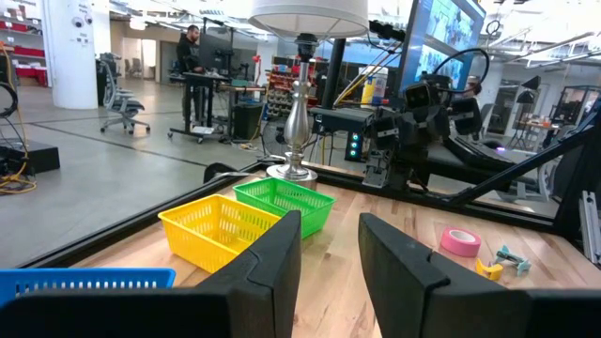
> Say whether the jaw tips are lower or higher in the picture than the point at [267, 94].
lower
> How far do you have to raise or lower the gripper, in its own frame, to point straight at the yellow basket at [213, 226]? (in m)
down 0.200 m
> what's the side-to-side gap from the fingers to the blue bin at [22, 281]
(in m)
left 0.273 m
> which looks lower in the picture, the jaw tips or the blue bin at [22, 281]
the blue bin at [22, 281]
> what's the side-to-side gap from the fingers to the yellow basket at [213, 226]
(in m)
left 0.160 m
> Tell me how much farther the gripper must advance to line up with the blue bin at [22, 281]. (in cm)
13.3 cm
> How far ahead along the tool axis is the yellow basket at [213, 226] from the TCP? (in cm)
34.7 cm
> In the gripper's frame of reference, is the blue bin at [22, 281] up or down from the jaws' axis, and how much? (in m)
down 0.136 m
